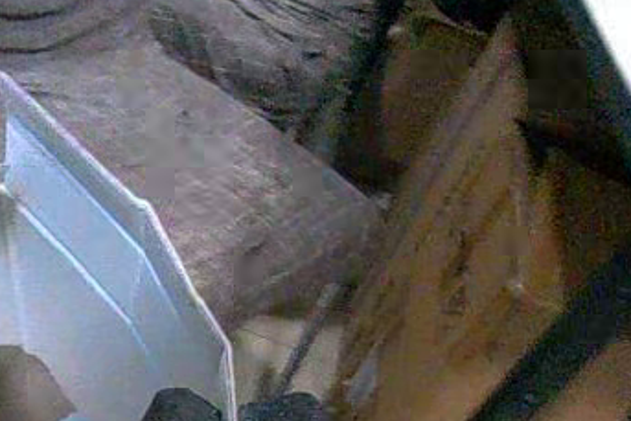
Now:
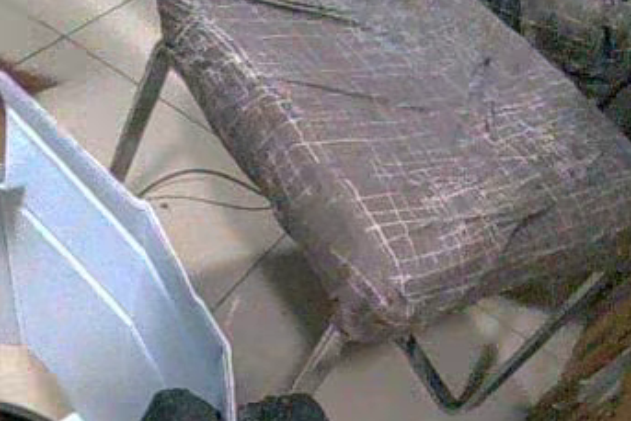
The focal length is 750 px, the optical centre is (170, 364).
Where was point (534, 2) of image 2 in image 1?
[219, 52]
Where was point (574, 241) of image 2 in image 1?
[297, 263]
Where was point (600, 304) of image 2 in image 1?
[348, 306]
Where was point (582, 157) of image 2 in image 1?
[286, 185]
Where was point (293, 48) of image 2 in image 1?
out of view
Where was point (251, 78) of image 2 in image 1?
out of view
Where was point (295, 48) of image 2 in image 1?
out of view
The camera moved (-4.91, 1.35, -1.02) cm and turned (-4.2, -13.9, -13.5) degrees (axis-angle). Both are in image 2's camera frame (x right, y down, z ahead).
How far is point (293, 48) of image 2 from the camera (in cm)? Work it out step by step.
Match in image 1: out of view, so can't triangulate
Estimated depth ≈ 71.0 cm
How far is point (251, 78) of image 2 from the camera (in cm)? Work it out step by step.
Match in image 1: out of view, so can't triangulate
Estimated depth ≈ 67.4 cm
